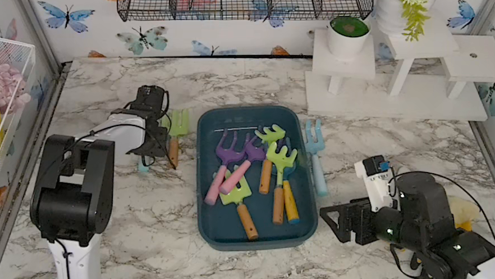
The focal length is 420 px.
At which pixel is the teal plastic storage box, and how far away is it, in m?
(222, 226), 0.916 m
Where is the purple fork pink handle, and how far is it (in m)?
(226, 156), 1.034 m
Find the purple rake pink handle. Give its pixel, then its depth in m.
(253, 151), 1.039 m
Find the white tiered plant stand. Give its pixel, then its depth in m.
(400, 79), 1.093 m
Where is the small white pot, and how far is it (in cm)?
(348, 35), 97.4 cm
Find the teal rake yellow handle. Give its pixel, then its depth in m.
(292, 212), 0.928 m
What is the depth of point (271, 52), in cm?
127.9
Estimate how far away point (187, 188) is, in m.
0.99
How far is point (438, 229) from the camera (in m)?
0.62
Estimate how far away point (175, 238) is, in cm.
91.0
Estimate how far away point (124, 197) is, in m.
0.97
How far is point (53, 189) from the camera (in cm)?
56.1
